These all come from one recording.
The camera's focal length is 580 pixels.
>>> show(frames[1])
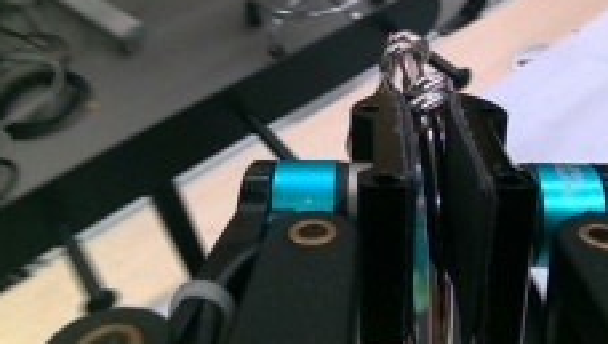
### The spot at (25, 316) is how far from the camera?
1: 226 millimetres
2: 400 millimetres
2

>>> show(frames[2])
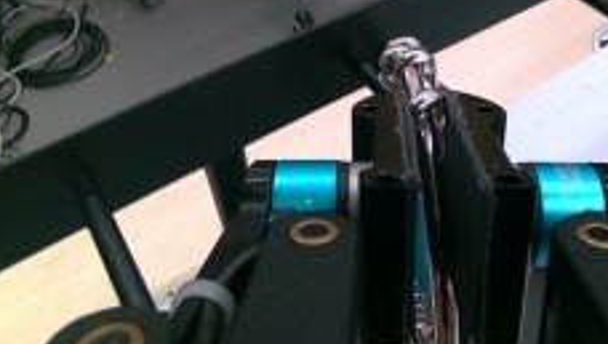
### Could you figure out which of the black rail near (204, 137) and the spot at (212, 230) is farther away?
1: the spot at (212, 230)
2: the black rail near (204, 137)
1

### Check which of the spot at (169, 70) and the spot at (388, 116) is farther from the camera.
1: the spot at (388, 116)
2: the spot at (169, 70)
2

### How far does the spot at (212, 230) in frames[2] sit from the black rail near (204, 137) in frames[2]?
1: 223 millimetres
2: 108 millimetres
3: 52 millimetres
1

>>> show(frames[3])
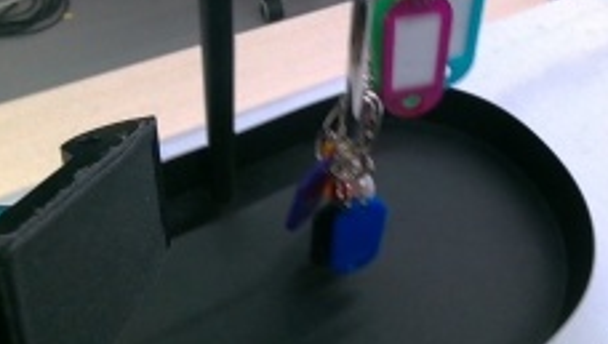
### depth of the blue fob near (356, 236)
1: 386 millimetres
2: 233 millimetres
2

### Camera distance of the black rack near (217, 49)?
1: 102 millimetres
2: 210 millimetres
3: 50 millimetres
2

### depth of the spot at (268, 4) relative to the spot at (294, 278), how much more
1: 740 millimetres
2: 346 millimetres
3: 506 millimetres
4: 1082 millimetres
4

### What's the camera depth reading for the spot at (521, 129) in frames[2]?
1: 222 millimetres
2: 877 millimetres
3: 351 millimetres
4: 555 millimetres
3

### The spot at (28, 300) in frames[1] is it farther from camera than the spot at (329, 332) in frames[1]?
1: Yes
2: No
1

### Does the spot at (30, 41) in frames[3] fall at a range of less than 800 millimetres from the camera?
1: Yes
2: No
2

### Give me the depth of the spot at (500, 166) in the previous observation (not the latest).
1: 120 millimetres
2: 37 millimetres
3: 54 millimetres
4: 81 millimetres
4

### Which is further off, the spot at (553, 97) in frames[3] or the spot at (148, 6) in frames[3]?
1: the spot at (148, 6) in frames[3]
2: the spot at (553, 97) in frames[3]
1

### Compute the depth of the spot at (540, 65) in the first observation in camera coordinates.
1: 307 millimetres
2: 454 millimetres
2

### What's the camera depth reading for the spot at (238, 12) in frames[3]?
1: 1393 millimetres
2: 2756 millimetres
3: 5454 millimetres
1

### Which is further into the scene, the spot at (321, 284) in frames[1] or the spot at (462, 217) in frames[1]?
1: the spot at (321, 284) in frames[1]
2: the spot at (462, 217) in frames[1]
2

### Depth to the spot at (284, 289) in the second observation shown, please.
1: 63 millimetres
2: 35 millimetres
1

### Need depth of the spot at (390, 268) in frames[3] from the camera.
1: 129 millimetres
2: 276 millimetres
2

